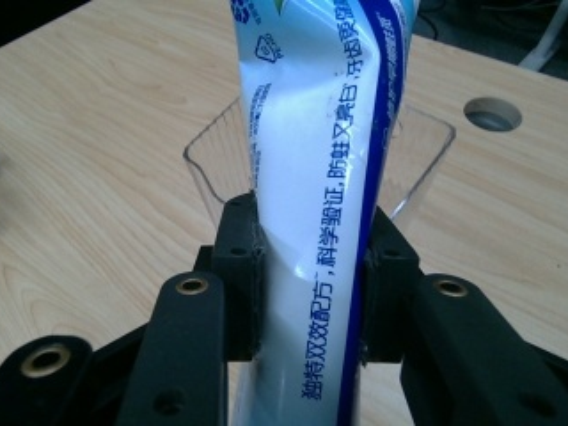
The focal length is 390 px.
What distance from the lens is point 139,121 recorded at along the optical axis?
1.247 ft

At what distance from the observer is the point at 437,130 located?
19.2 cm

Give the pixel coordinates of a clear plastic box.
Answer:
(220,164)

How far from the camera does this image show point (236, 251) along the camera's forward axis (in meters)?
0.081

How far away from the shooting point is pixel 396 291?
0.259ft

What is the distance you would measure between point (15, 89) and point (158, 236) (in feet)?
0.959

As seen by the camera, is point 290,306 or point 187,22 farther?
point 187,22

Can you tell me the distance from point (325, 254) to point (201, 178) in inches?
5.37

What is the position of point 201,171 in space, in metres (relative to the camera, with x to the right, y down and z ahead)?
(-0.043, -0.022, 0.200)

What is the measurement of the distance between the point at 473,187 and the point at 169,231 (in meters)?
0.243

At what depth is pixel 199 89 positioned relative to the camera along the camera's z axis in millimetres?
406

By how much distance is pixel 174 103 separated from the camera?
393 mm

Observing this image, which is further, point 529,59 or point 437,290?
point 529,59

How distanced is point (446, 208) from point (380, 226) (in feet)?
0.771

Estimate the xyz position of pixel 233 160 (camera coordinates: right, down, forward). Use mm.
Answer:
(-31, -32, 237)

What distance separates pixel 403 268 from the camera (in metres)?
0.078

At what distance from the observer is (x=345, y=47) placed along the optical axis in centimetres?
7.4
